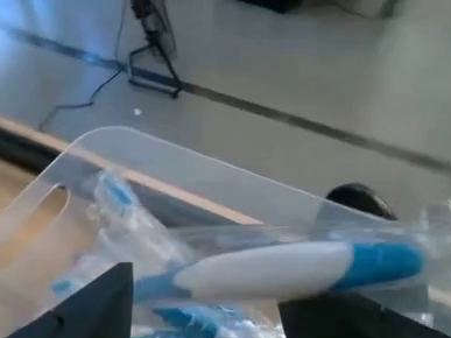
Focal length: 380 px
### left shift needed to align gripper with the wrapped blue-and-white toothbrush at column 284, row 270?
Nope

